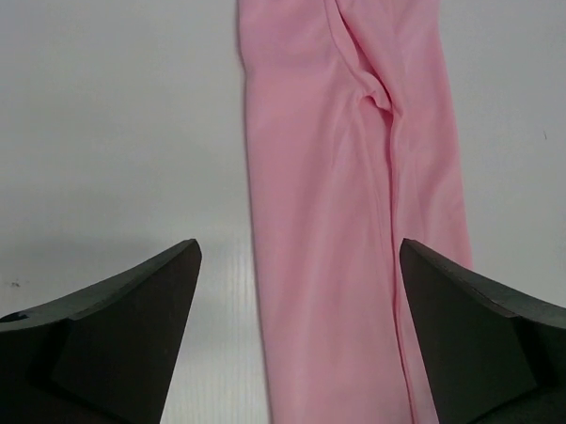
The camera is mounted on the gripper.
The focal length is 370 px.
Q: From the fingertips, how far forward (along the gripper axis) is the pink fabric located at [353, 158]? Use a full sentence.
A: Along the tool axis, the pink fabric located at [353, 158] sits beyond the tool tip by 14.7 centimeters.
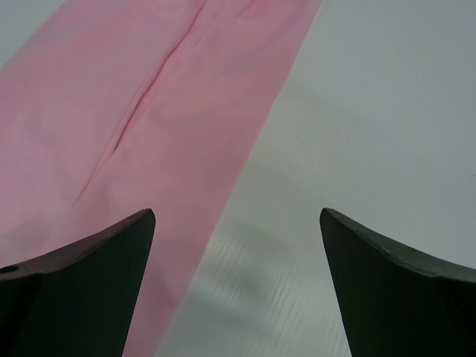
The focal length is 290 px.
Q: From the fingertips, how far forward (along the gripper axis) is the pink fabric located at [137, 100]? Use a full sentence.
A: Along the tool axis, the pink fabric located at [137, 100] sits beyond the tool tip by 13.8 centimeters.
